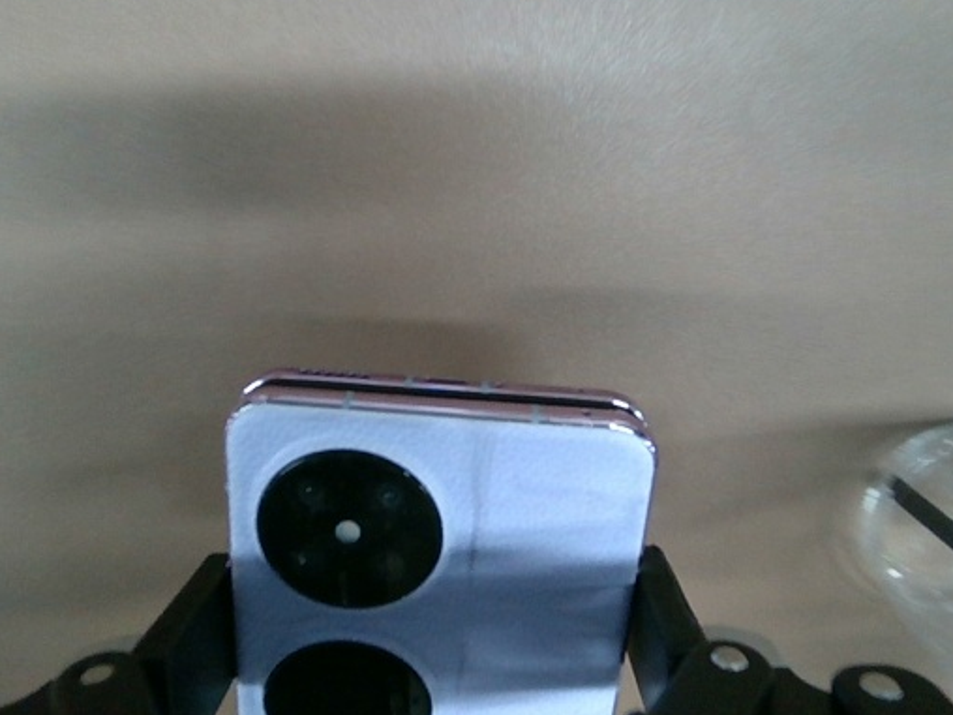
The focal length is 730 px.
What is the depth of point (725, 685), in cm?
10.1
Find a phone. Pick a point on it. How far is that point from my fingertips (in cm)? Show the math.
Where the fingertips would meet: at (435, 569), depth ≈ 16.4 cm
Phone: at (438, 535), depth ≈ 12.9 cm
Forward = object depth - fingertip depth = 12.9 - 16.4 = -3.5 cm
Right of the fingertips ≈ 0.3 cm
Down from the fingertips ≈ -1.9 cm
Total distance = √(forward² + right² + down²) = √((-3.5)² + 0.3² + (-1.9)²) = 4.0 cm
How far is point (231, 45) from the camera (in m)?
0.18
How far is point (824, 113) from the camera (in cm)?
18.9
